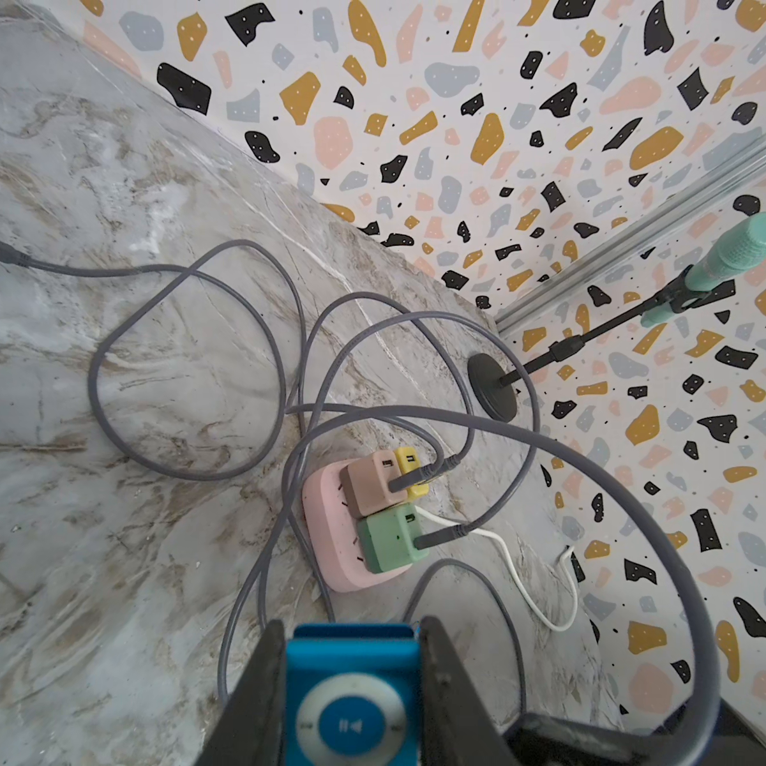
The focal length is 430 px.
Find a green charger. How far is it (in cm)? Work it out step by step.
Pixel: (387, 530)
Edges: (361, 547), (420, 529)
Size in pixels = sqrt((420 - 361)^2 + (547 - 529)^2) = 62 px
Real size ≈ 4.8 cm
Depth = focal length * real size / size in pixels = 430 * 4.8 / 62 = 33.3 cm
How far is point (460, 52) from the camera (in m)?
0.484
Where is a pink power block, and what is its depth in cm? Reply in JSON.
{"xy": [327, 517], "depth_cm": 33.5}
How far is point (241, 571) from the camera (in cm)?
30.2
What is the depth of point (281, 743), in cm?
8.3
